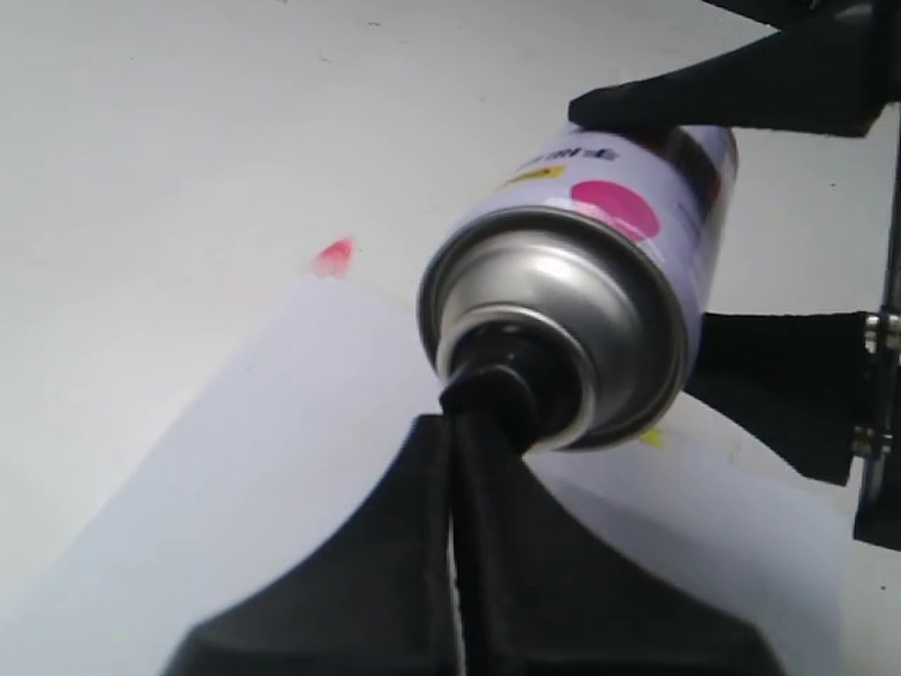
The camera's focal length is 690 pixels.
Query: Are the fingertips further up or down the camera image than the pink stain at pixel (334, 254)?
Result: Down
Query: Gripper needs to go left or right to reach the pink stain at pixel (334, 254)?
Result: left
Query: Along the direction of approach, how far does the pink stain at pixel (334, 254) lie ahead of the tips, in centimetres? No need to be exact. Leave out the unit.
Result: 19
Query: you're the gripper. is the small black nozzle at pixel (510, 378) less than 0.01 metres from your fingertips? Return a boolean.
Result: False
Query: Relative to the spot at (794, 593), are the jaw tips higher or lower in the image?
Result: Higher
